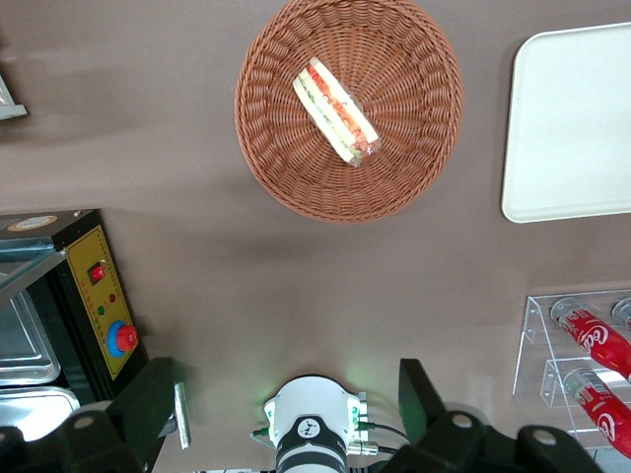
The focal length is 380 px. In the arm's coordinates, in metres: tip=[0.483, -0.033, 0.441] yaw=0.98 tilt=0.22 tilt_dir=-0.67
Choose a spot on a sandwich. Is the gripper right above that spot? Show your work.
Sandwich: pixel (337, 111)
Going straight down, the gripper lands at: (312, 168)
Error right in the image ≈ 0.032 m
Error up in the image ≈ 0.084 m
Image right, in the arm's axes = (cos(yaw), sin(yaw)) = (cos(0.98), sin(0.98)) = (0.557, 0.830)
Image up, in the arm's axes = (-sin(yaw), cos(yaw)) = (-0.830, 0.557)
Move = error right × image right + error up × image up = 0.032 × (0.557, 0.830) + 0.084 × (-0.830, 0.557) = (-0.052, 0.073) m
New position = tip + move = (0.483, -0.033) + (-0.052, 0.073) = (0.431, 0.040) m
Length of the move = √((-0.052)² + 0.073²) = 0.090 m
Lined up (within 0.02 m)? 0.090 ≥ 0.02, so no
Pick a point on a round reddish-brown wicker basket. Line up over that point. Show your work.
Round reddish-brown wicker basket: pixel (286, 177)
Going straight down, the gripper lands at: (312, 168)
Error right in the image ≈ -0.039 m
Error up in the image ≈ -0.010 m
Image right, in the arm's axes = (cos(yaw), sin(yaw)) = (cos(0.98), sin(0.98)) = (0.557, 0.830)
Image up, in the arm's axes = (-sin(yaw), cos(yaw)) = (-0.830, 0.557)
Move = error right × image right + error up × image up = -0.039 × (0.557, 0.830) + (-0.010) × (-0.830, 0.557) = (-0.013, -0.038) m
New position = tip + move = (0.483, -0.033) + (-0.013, -0.038) = (0.470, -0.071) m
Length of the move = √((-0.013)² + (-0.038)²) = 0.040 m
Lined up already (within 0.02 m)? 0.040 ≥ 0.02, so no
